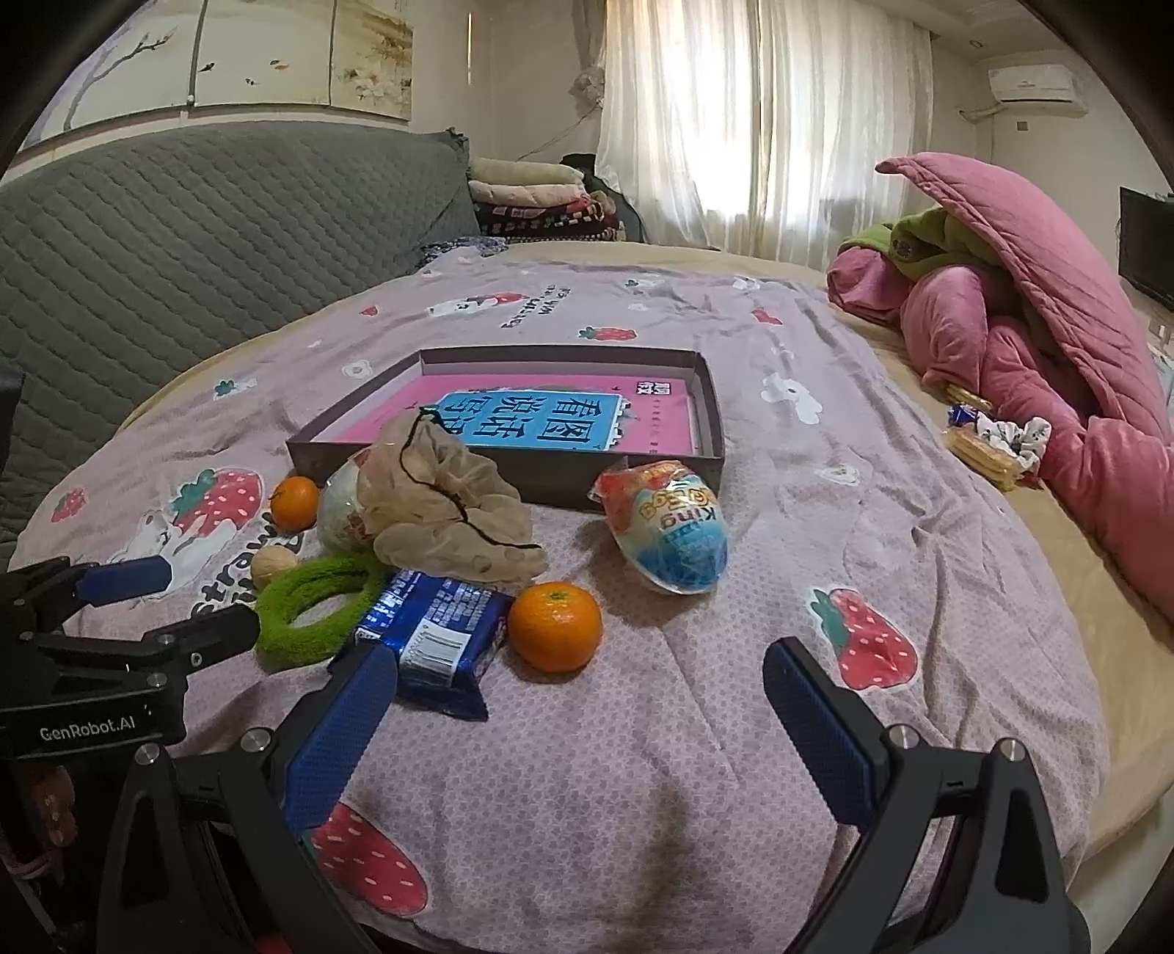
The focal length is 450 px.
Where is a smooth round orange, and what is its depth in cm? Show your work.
Position in the image: (556, 621)
Edges: (507, 627), (602, 627)
Span in the image = 602 - 507 = 95 px
True span ~ 3.9 cm
Depth = focal length * true span / span in the image = 450 * 3.9 / 95 = 18.5 cm
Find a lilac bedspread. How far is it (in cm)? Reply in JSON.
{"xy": [637, 803], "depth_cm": 13.3}
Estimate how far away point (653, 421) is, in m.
0.34
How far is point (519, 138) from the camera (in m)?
2.08
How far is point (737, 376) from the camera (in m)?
0.44
